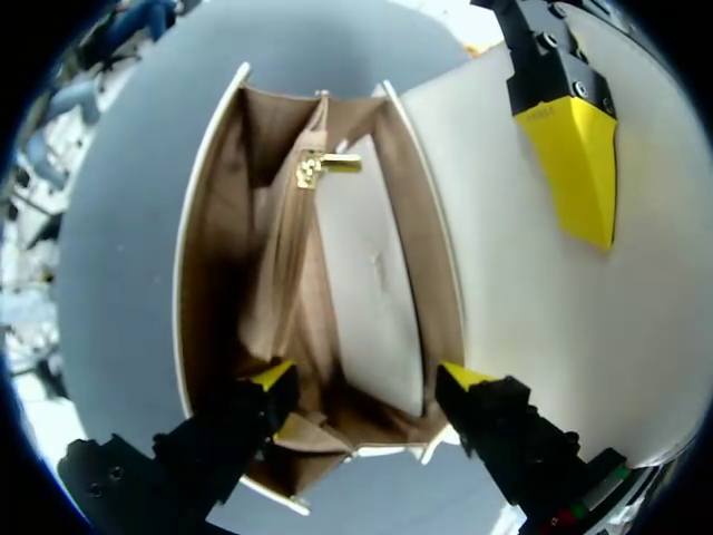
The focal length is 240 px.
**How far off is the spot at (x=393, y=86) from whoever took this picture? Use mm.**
~251 mm

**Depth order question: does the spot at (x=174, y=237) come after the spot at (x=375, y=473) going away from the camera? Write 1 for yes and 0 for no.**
0

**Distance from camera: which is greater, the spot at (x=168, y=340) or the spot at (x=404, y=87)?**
The spot at (x=404, y=87)

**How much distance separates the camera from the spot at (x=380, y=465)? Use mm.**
~195 mm

